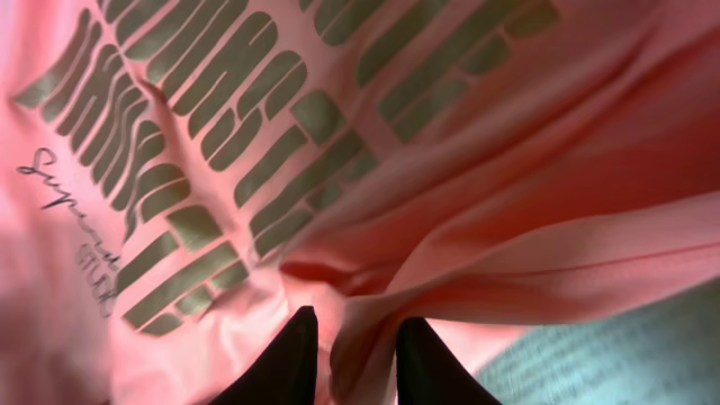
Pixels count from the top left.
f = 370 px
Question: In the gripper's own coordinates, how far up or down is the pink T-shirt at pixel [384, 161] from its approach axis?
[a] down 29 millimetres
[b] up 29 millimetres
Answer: b

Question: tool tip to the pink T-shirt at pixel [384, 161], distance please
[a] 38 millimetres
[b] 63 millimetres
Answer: b

